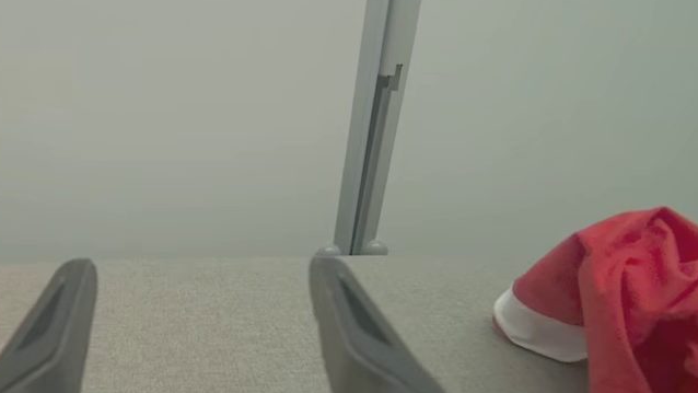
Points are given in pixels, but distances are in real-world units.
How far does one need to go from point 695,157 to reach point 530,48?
355mm

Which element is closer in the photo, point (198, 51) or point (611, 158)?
point (198, 51)

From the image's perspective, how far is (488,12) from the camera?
767mm

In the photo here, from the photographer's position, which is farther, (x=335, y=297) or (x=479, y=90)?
(x=479, y=90)

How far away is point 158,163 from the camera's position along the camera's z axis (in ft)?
2.218

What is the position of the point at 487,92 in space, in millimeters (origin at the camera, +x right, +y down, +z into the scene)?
(183, -143, 815)

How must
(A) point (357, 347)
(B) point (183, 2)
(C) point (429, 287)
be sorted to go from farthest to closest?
1. (B) point (183, 2)
2. (C) point (429, 287)
3. (A) point (357, 347)

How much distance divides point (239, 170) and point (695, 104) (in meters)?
0.682

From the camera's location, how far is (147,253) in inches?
28.28

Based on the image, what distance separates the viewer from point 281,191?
0.757m

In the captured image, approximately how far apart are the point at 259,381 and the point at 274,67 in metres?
0.465

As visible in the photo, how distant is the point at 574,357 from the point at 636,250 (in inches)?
4.04

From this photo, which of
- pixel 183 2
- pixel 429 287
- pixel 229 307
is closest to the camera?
pixel 229 307

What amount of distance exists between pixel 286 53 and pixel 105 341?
0.461 metres

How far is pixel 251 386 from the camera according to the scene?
0.999 ft

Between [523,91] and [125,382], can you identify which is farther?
[523,91]

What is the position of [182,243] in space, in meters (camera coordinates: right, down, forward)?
(-0.229, 0.066, 0.732)

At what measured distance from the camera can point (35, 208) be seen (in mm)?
637

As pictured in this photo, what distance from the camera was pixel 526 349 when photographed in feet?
1.279

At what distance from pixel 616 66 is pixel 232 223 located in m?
0.578

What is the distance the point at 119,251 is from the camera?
702 millimetres

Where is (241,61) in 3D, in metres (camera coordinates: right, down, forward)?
(-0.132, -0.168, 0.668)

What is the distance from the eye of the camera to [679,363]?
28.5cm
